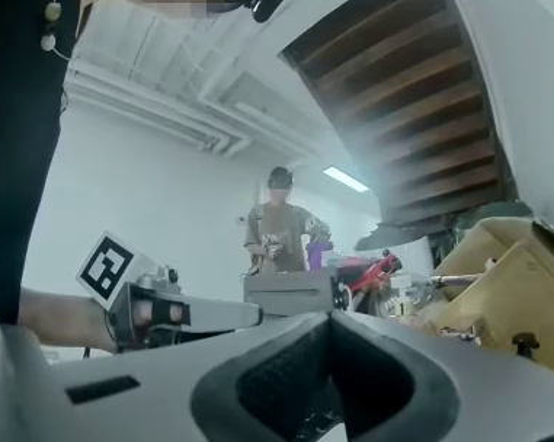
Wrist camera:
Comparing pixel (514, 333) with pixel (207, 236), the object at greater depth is pixel (207, 236).
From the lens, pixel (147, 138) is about 2.0 m away.
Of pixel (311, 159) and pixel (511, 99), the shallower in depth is pixel (511, 99).
